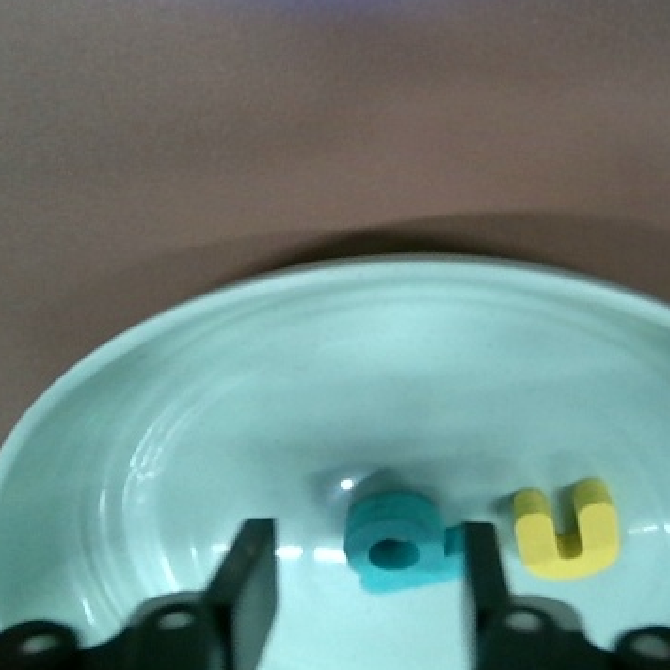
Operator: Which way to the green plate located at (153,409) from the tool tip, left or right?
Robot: left
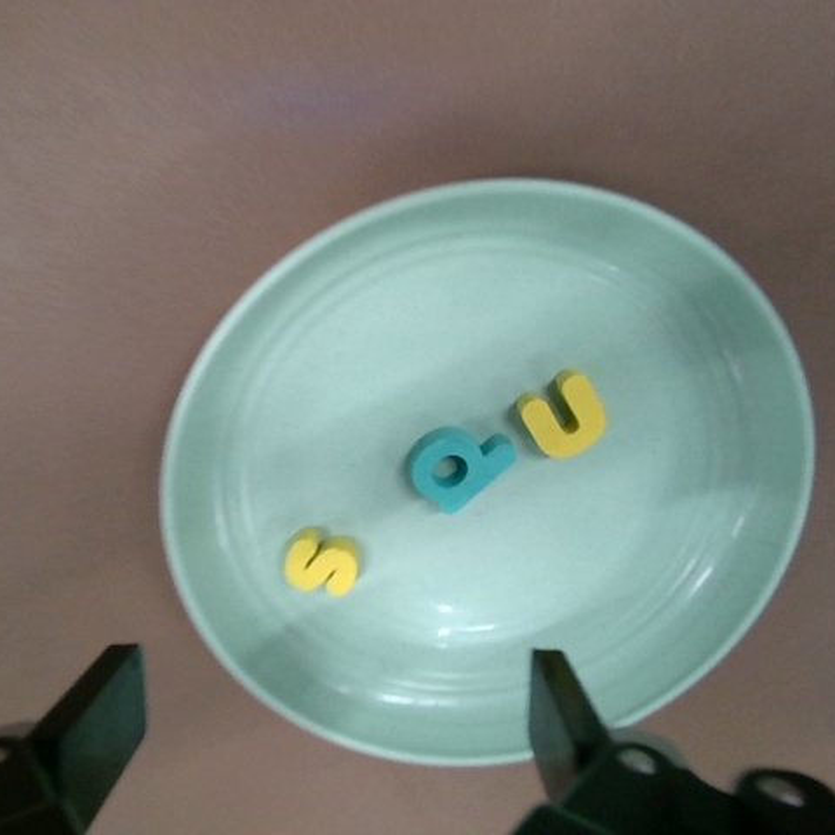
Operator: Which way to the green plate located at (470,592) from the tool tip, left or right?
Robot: right
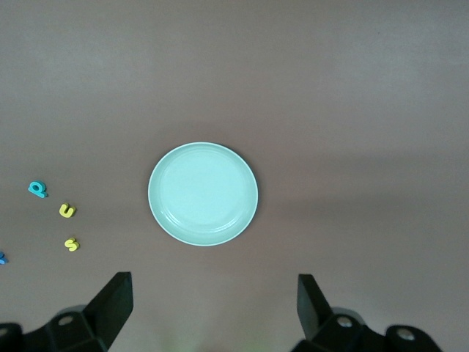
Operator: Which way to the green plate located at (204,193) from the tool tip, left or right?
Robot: left
